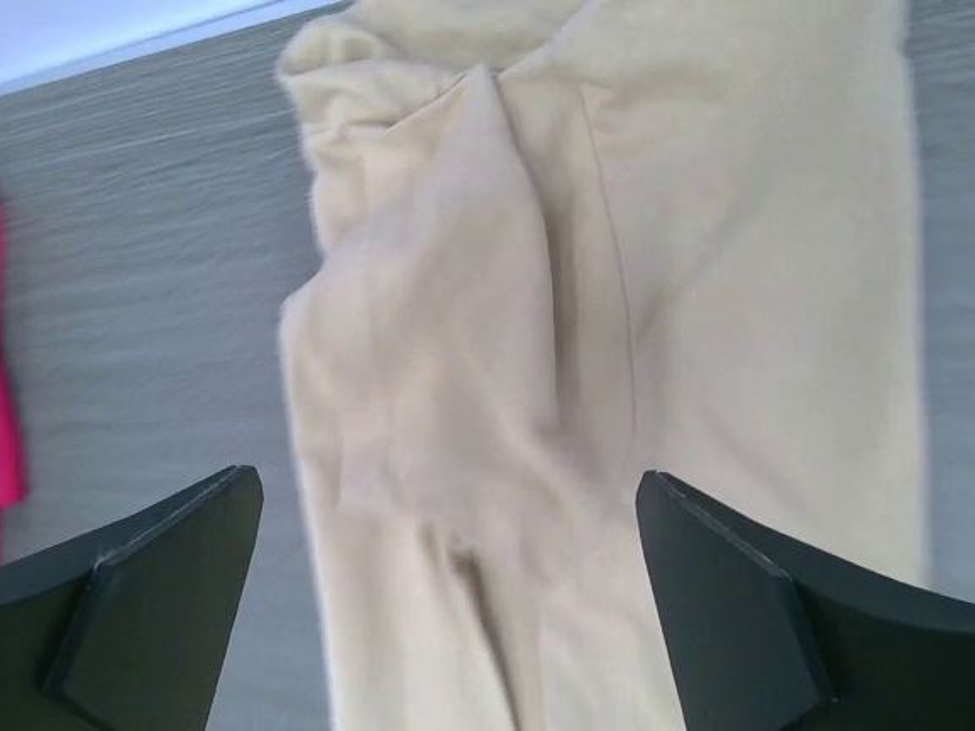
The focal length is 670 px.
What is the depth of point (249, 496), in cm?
14.4
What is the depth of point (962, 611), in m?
0.072
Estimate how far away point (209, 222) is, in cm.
31.7
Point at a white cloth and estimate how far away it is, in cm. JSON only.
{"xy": [616, 224], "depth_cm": 24.6}
